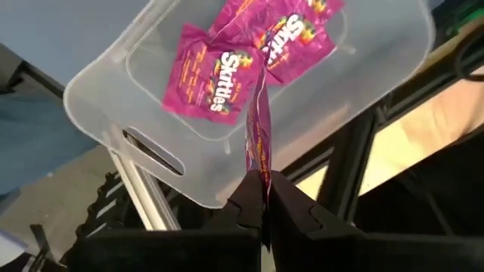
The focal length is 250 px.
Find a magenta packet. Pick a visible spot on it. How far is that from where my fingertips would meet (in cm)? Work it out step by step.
Where the fingertips would meet: pixel (268, 178), depth ≈ 10.9 cm
Magenta packet: pixel (215, 69), depth ≈ 19.3 cm
Ahead = object depth − fingertip depth = 19.3 − 10.9 = 8.4 cm
Right of the fingertips ≈ -3.3 cm
Down from the fingertips ≈ -7.2 cm
Straight-line distance = √(ahead² + right² + down²) = √(8.4² + (-3.3)² + (-7.2)²) = 11.5 cm
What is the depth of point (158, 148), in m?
0.200
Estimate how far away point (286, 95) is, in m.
0.231
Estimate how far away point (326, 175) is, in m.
0.174
